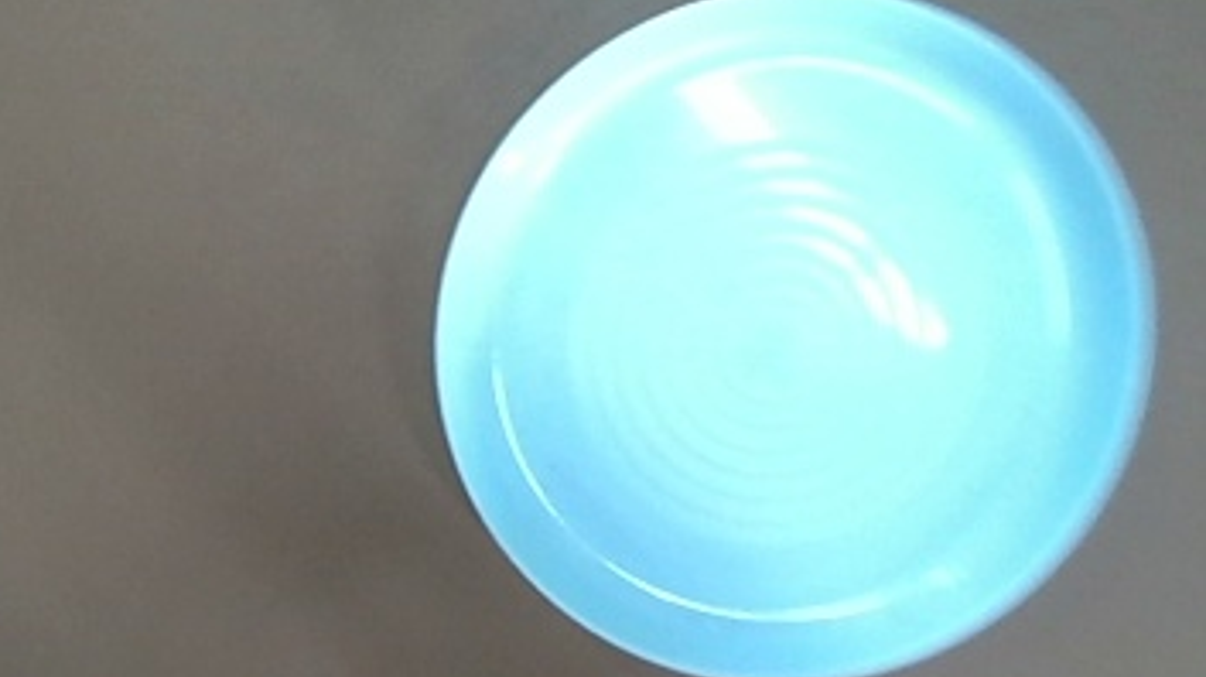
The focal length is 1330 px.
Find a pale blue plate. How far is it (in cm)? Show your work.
Position in the image: (794, 319)
Opposite edges: (439, 335), (1153, 335)
Apparent size = 1153 − 439 = 714 px
Physical size ≈ 18.7 cm
Distance = focal length × physical size ÷ apparent size = 1330 × 18.7 ÷ 714 = 34.8 cm
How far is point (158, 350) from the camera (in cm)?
39.7
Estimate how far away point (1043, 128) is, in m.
0.337
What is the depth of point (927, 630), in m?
0.364
